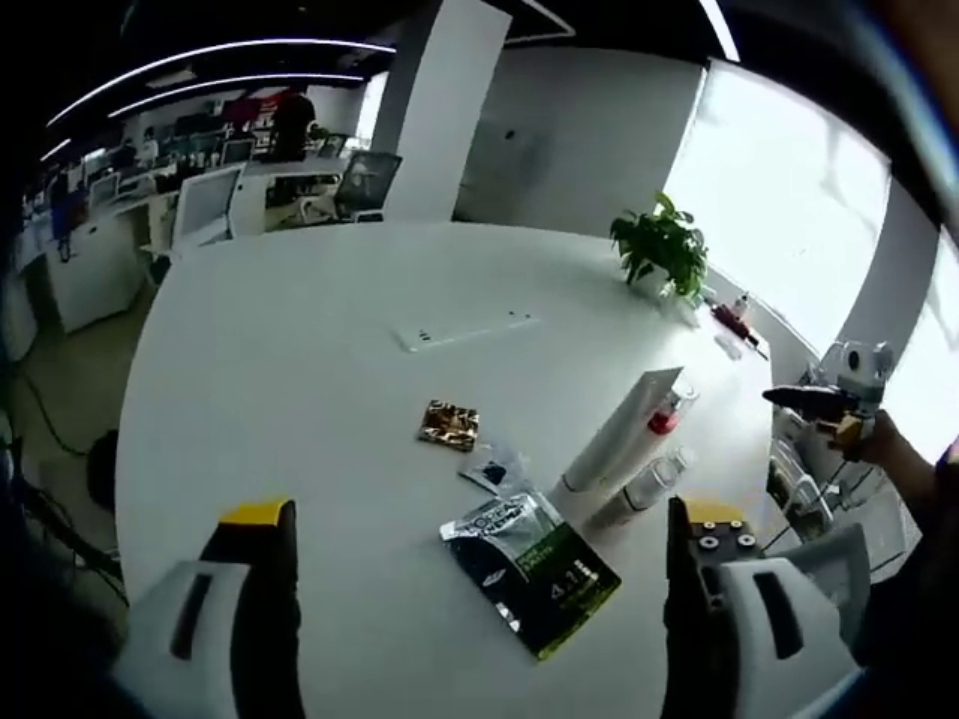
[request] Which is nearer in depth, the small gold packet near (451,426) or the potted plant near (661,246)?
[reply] The small gold packet
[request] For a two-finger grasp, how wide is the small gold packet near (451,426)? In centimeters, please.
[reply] About 6 centimeters
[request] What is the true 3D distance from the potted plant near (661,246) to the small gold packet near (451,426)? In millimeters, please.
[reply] About 871 millimeters
